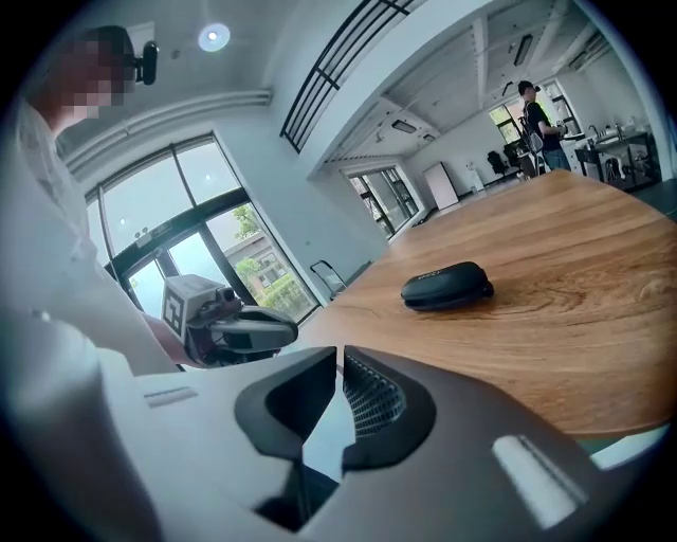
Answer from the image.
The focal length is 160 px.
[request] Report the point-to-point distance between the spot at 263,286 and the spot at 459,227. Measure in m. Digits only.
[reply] 2.66
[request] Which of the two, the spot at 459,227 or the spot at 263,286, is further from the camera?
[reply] spot at 263,286
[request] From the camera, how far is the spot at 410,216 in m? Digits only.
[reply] 4.48
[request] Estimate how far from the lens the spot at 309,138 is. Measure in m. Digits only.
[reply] 2.20
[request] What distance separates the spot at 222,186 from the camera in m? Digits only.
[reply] 2.20
